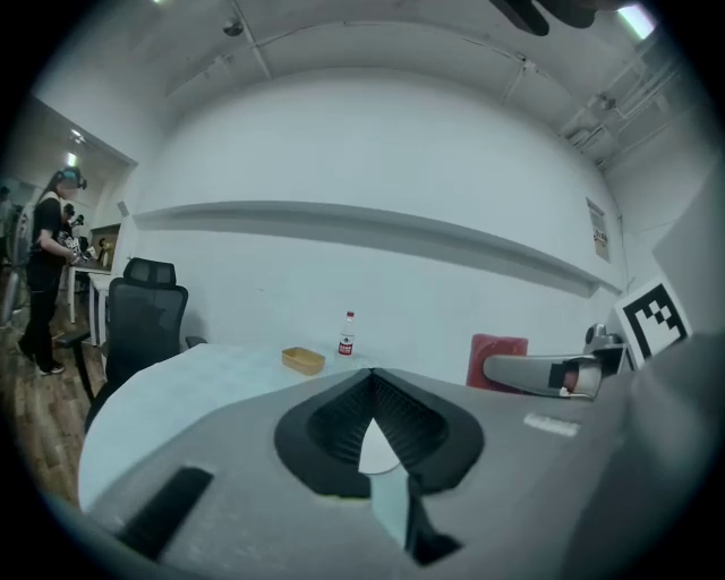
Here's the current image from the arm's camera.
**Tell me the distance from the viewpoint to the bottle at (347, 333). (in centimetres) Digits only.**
74.8

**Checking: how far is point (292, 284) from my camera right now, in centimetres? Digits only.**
95.7

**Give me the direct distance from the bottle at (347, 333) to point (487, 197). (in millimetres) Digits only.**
1038

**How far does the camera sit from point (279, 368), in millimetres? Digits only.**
559

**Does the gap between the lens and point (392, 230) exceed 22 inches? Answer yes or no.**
Yes

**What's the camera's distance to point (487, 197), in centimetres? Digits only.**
76.2

